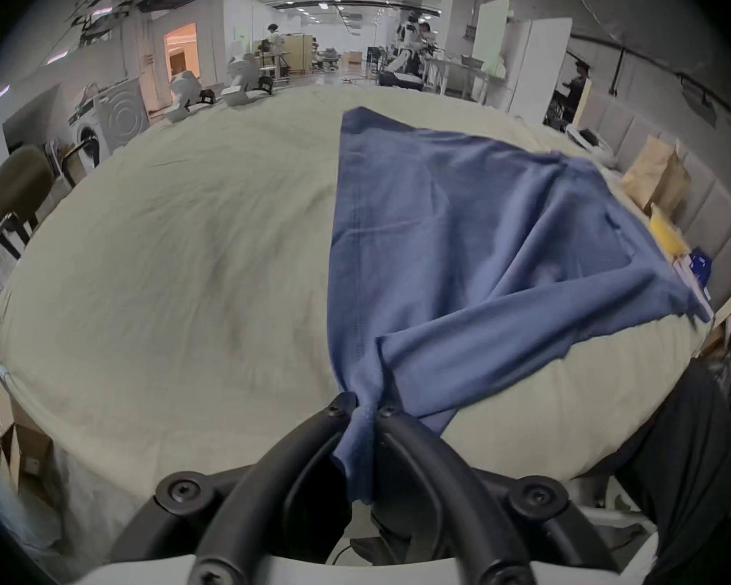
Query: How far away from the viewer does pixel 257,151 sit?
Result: 26.6 centimetres
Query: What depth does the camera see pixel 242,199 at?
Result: 20.0 centimetres
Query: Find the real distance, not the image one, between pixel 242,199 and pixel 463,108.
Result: 76.4 centimetres
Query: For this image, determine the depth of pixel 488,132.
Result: 42.5 centimetres
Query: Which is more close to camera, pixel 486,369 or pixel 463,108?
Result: pixel 486,369
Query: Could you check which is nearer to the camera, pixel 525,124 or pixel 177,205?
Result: pixel 177,205
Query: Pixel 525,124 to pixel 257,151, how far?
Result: 93.7 centimetres
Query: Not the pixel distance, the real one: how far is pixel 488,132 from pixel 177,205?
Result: 58.4 centimetres
